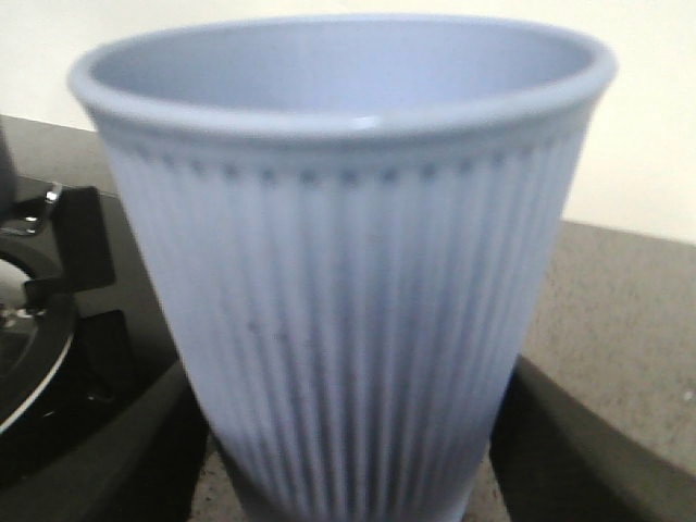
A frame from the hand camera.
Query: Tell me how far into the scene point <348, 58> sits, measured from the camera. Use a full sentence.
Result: From where the picture was taken, point <348, 58> is about 10.3 centimetres away.
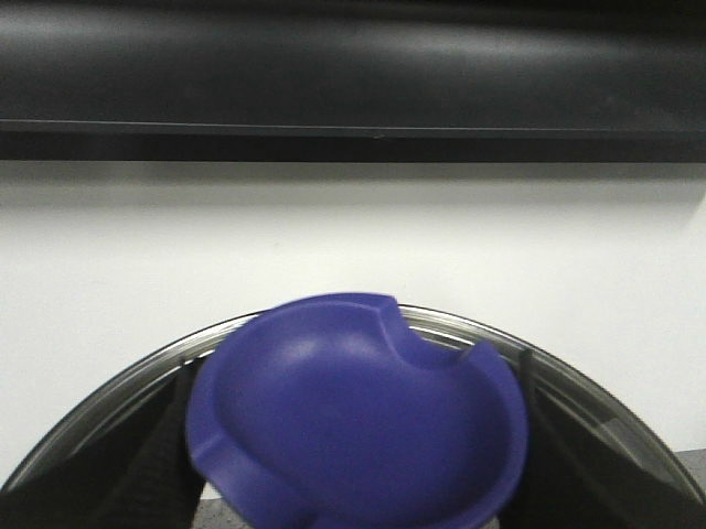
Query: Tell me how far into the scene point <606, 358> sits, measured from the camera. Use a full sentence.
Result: From where the picture was taken, point <606, 358> is about 49.8 centimetres away.
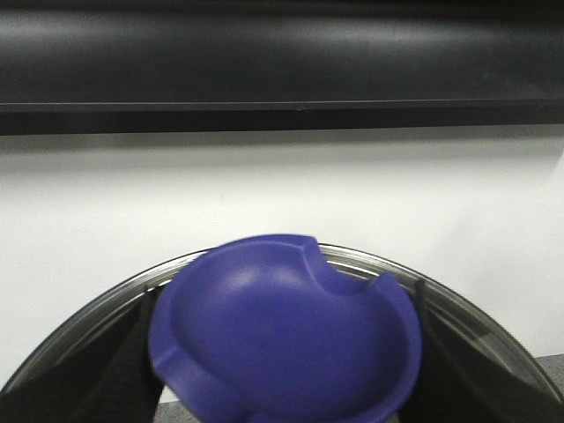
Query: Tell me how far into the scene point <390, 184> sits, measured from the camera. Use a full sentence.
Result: From where the picture was taken, point <390, 184> is about 44.1 centimetres away.
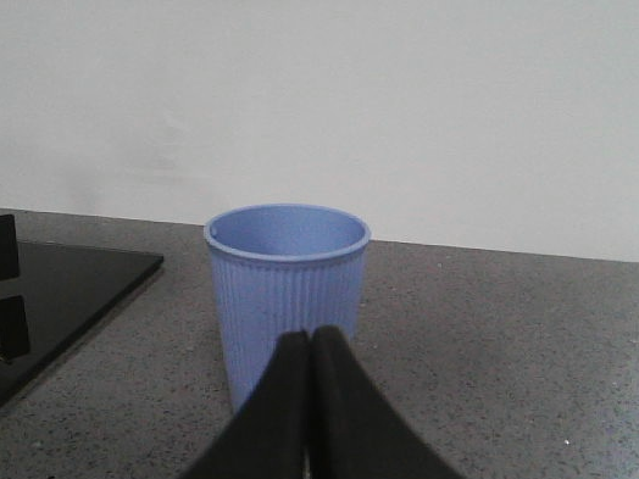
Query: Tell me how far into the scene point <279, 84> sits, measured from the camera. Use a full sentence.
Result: From where the picture was taken, point <279, 84> is about 56.8 centimetres away.
